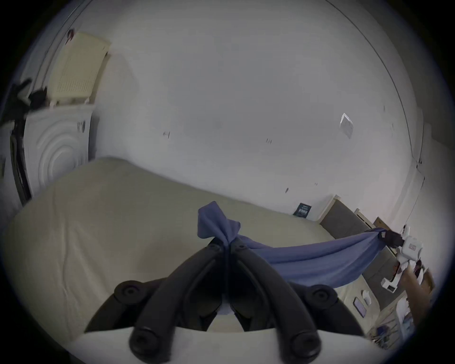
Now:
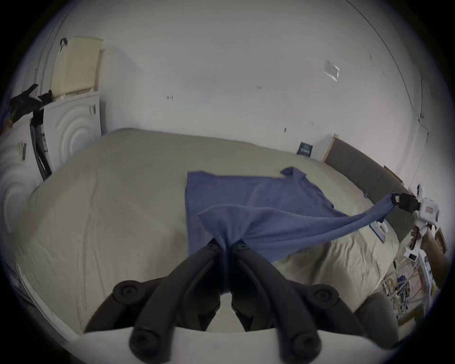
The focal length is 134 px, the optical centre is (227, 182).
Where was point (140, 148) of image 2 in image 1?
[119, 202]
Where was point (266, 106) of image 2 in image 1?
[271, 164]
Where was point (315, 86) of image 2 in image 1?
[327, 144]
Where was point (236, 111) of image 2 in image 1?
[237, 166]
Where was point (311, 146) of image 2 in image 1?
[309, 207]
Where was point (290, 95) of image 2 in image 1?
[300, 154]
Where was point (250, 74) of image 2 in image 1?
[261, 124]
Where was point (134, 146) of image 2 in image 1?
[113, 196]
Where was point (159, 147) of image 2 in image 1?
[141, 205]
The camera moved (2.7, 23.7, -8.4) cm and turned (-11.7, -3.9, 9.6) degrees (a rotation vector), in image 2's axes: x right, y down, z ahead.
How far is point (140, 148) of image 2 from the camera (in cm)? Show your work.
Same point in image 1: (119, 202)
Lens distortion: too large to triangulate
Estimated depth ≈ 58.0 cm
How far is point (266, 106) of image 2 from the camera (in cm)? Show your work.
Same point in image 1: (271, 164)
Lens distortion: too large to triangulate
Estimated depth ≈ 93.0 cm
